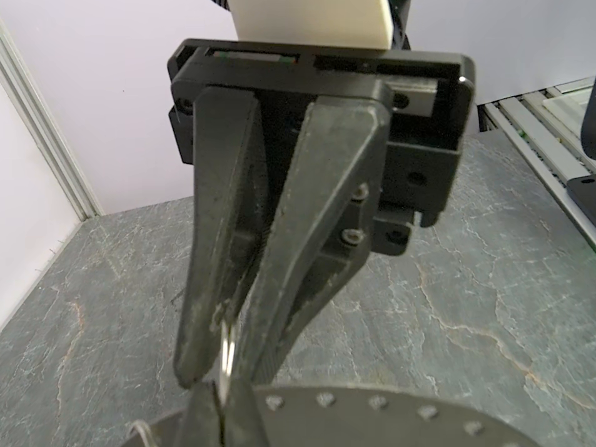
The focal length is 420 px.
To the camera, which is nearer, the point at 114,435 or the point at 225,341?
the point at 225,341

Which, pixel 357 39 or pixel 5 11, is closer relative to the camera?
pixel 357 39

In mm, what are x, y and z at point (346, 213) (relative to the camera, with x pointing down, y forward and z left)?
(-4, 133, -13)

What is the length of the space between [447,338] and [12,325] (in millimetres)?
565

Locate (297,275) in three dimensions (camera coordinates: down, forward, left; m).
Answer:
(0.011, 0.108, 0.001)

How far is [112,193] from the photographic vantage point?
80.3 cm

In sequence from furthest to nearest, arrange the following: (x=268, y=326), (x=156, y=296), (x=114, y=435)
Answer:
(x=156, y=296)
(x=114, y=435)
(x=268, y=326)

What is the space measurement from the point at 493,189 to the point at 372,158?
0.47m

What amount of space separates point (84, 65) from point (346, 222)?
694 mm

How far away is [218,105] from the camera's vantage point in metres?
0.13

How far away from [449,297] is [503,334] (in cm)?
5.2

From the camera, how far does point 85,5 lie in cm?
59.7

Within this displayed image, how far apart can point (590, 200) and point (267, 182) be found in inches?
17.58

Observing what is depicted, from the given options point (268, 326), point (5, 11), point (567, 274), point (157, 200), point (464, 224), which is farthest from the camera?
point (157, 200)

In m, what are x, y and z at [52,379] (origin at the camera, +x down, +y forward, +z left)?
(0.172, 0.469, 0.288)

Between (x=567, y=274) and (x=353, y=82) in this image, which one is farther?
(x=567, y=274)

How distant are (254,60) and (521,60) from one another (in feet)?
2.14

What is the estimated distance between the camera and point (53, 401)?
0.44 meters

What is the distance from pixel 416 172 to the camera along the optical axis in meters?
0.14

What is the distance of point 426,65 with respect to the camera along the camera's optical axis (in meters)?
0.12

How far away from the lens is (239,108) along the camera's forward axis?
125mm

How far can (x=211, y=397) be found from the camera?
0.09m

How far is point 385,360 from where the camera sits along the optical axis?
1.313 ft
